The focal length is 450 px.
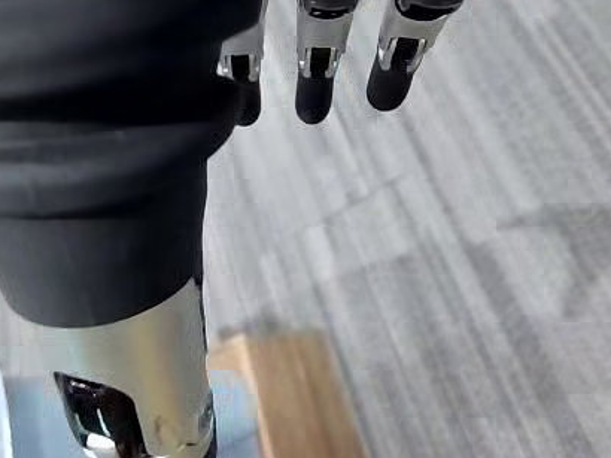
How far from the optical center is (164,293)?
0.063 meters

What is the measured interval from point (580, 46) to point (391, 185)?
26.4 cm

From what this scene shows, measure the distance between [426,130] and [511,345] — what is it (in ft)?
0.955

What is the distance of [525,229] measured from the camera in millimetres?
572

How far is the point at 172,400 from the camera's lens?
7.4cm

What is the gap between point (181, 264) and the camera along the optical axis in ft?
0.210

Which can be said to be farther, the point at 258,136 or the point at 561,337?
the point at 258,136

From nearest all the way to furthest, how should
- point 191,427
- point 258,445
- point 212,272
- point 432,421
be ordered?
1. point 191,427
2. point 258,445
3. point 432,421
4. point 212,272

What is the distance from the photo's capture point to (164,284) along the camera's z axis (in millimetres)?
63

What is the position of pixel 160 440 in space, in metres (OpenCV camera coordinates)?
(-0.025, 0.037, 0.077)

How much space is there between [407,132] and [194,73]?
2.079ft

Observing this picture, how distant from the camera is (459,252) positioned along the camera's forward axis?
0.608 meters

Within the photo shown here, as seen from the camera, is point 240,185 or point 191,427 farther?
point 240,185

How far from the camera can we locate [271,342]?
60.0 cm

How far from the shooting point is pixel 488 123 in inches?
23.81

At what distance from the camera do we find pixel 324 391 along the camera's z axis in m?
0.642

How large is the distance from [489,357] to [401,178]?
253 mm

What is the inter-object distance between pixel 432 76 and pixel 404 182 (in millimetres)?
149

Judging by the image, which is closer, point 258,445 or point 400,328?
point 258,445

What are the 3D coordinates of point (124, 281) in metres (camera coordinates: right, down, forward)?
(-0.025, 0.007, 0.059)

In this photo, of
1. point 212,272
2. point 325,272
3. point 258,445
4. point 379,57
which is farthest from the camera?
point 212,272

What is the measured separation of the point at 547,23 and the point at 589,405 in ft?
1.430

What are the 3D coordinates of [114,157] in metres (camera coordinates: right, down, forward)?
(-0.022, -0.008, 0.051)
